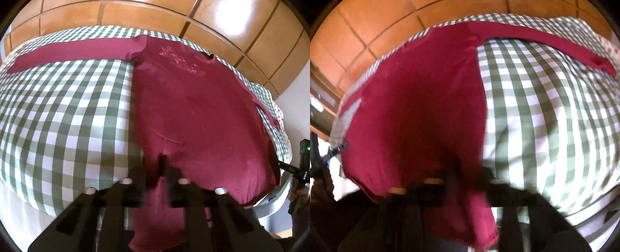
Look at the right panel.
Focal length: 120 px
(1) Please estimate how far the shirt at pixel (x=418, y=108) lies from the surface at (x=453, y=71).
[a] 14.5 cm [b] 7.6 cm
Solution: b
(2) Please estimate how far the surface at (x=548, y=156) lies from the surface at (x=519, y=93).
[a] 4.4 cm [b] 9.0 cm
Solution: b
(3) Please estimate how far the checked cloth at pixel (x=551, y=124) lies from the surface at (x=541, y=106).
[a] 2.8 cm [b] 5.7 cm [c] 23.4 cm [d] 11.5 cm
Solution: a
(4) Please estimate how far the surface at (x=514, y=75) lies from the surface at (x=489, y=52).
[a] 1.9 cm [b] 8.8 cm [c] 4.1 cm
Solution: b
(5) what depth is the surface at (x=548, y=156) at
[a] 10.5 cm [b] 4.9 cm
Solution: a
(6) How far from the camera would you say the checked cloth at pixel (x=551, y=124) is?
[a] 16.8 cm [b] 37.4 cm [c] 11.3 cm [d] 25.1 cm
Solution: c
